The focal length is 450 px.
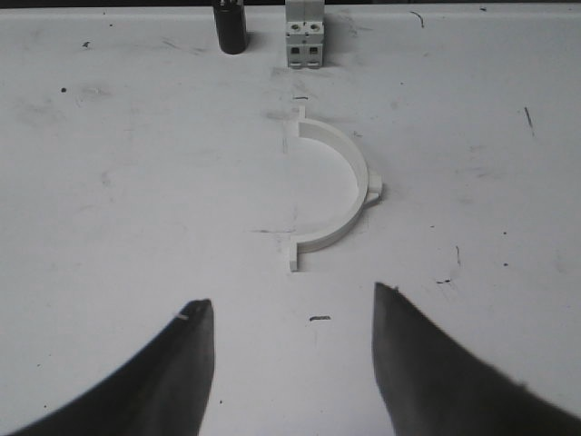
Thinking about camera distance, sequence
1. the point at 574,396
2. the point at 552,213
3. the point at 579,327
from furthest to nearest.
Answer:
the point at 552,213
the point at 579,327
the point at 574,396

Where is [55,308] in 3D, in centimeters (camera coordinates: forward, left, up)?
(33.7, 17.3, -7.5)

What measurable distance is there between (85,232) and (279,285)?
0.541 ft

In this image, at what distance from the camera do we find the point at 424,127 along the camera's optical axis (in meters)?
0.41

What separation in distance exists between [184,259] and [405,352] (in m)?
0.28

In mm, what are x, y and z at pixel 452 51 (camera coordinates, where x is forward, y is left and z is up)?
(456, -167, 158)

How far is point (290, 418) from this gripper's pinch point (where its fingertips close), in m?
0.21

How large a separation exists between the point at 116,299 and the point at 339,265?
0.17 m

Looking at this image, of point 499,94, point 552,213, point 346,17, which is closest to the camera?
point 552,213

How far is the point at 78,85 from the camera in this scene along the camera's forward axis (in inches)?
17.60

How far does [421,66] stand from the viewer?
1.466ft

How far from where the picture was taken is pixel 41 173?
39.6 cm

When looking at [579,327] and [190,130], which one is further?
[190,130]

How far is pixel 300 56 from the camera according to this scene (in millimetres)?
439

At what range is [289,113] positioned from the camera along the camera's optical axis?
1.392ft

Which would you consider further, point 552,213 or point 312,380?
point 552,213

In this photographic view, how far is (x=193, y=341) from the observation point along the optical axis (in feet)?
0.31

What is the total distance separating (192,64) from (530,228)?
0.35 metres

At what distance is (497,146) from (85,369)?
14.80 inches

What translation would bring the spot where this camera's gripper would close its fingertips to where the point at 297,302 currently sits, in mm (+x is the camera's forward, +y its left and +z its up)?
(218, -4, -39)

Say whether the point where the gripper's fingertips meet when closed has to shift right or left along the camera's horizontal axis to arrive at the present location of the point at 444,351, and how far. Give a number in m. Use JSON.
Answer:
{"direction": "right", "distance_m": 0.026}

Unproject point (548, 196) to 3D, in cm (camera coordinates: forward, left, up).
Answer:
(37.1, -21.5, 0.9)

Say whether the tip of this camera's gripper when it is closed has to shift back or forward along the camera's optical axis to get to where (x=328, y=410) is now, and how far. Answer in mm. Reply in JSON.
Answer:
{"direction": "forward", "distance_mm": 181}

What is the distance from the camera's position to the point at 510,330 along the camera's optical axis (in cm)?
31.9

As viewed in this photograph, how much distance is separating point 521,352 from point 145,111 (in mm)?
373

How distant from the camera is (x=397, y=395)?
9.8 centimetres

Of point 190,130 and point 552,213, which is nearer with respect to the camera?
point 552,213
